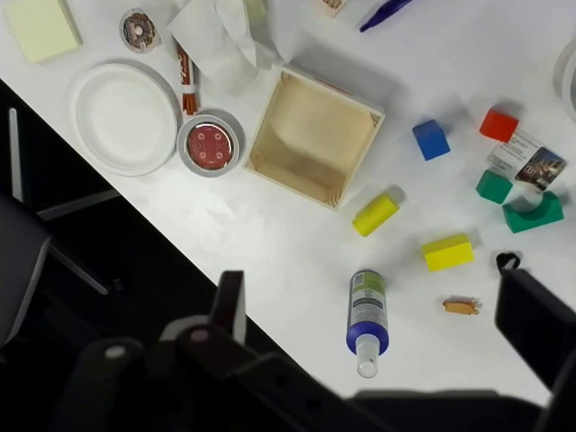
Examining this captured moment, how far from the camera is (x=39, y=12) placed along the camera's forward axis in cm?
61.6

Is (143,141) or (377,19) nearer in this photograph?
(377,19)

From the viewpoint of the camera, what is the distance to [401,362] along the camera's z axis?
0.737m

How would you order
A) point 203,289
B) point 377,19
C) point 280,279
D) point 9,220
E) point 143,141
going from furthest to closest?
point 203,289 → point 9,220 → point 280,279 → point 143,141 → point 377,19

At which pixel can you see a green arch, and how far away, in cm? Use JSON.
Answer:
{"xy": [538, 218], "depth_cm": 58.4}

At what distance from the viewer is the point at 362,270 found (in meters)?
0.688

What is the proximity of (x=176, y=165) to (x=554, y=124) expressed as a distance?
0.488m

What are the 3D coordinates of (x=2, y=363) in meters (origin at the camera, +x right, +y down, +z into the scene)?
(-0.830, 0.430, 1.362)

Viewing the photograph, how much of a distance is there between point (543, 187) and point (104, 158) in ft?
1.931

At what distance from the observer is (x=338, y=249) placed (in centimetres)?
68.2

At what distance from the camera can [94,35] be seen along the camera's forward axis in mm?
625

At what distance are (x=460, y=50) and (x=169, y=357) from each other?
55.1 cm

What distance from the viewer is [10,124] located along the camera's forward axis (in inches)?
58.59

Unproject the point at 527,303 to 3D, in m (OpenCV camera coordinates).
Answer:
(0.072, 0.026, 0.143)

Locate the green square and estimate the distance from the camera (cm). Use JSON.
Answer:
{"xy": [494, 187], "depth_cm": 57.9}

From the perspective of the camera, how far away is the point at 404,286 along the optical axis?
687 mm

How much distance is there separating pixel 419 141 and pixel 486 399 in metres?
0.484

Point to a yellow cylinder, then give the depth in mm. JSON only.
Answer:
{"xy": [375, 214], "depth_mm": 621}

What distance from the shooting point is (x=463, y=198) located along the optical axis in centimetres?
62.2

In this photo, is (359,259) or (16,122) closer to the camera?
(359,259)
